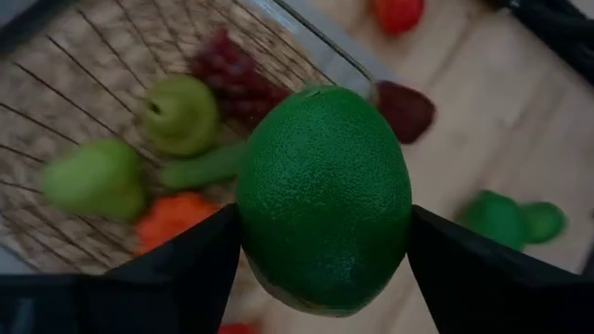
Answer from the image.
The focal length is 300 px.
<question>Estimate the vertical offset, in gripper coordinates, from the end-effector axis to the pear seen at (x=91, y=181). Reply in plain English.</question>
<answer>The gripper's vertical error to the pear seen at (x=91, y=181), expressed in its own frame, is 0.039 meters down.</answer>
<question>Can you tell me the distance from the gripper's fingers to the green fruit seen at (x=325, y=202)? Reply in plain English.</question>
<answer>From the fingertips, the distance to the green fruit seen at (x=325, y=202) comes to 0.024 meters.</answer>
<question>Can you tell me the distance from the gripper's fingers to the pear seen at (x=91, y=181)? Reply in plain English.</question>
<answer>From the fingertips, the distance to the pear seen at (x=91, y=181) comes to 0.232 meters.</answer>
